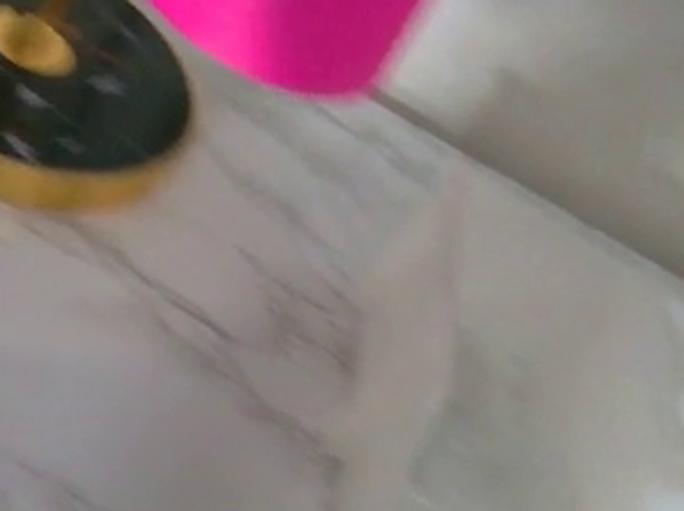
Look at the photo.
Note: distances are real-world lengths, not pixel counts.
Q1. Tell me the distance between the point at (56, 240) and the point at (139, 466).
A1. Just about 4in.

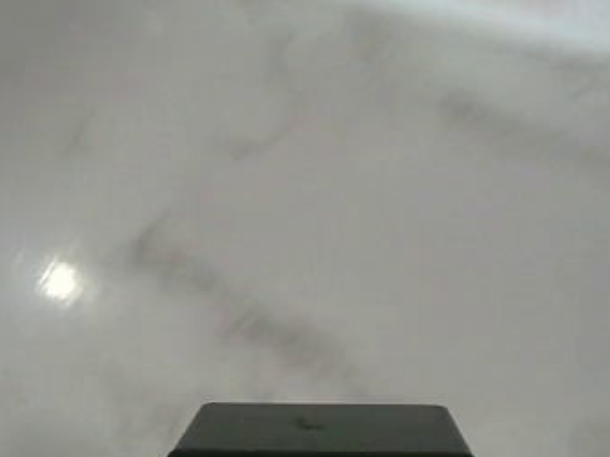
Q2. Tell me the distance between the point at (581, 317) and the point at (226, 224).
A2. Just about 4in.

